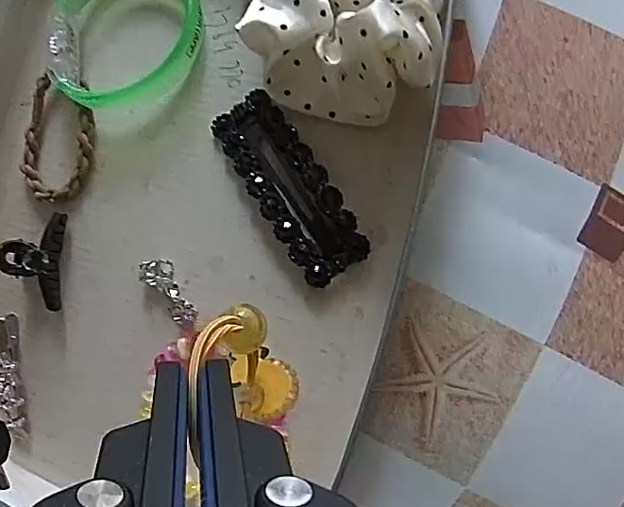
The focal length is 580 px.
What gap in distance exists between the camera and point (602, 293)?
0.674 ft

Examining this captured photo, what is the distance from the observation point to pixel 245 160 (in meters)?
0.226

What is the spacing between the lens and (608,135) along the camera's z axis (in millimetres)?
207

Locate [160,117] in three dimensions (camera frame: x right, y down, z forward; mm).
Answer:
(-64, -59, 239)

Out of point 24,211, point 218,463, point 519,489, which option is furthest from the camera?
point 24,211

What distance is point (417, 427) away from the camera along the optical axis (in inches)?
8.52

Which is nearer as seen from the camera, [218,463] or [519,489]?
[218,463]

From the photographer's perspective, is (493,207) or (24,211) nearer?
(493,207)

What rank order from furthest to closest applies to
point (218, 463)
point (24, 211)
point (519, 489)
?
point (24, 211) → point (519, 489) → point (218, 463)

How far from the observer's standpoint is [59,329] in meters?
0.243

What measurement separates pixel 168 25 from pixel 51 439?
20.0 centimetres

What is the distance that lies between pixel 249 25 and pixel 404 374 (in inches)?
5.58

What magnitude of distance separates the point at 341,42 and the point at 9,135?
0.570 feet

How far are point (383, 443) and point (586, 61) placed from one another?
0.171 meters

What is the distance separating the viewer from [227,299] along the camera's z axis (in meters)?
0.229

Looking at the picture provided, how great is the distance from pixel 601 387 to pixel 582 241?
0.184 ft

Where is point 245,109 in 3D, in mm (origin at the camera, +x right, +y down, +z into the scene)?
(-25, -58, 227)

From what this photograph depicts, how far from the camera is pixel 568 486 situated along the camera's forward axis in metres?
0.202

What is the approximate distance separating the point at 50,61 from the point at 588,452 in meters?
0.279

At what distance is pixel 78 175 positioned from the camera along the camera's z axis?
239 mm

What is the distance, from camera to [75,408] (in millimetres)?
240

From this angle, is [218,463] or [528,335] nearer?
[218,463]

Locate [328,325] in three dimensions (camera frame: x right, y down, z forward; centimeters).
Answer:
(0.7, 2.7, 22.1)
